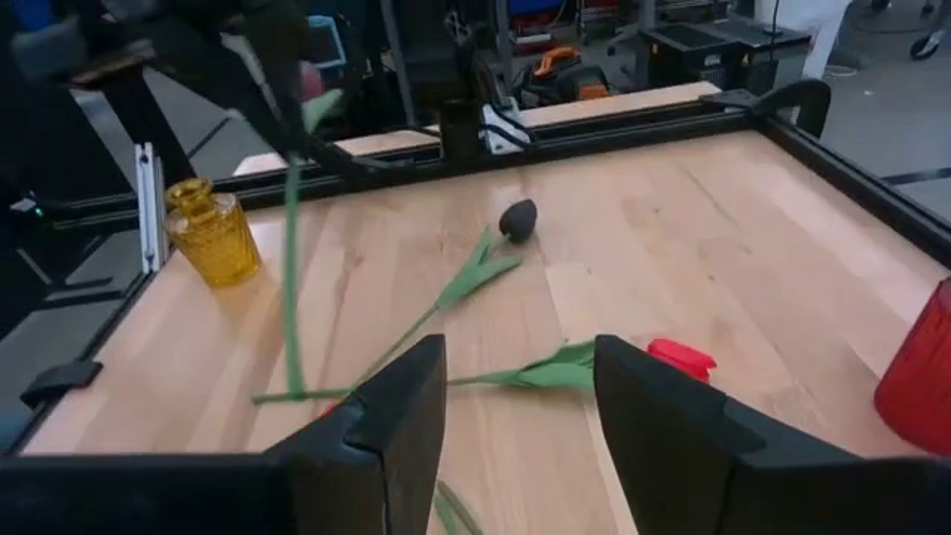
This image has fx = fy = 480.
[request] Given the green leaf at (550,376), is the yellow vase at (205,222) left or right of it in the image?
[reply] left
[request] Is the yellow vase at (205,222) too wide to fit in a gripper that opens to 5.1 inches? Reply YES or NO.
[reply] NO
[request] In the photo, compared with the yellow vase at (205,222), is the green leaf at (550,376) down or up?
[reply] down
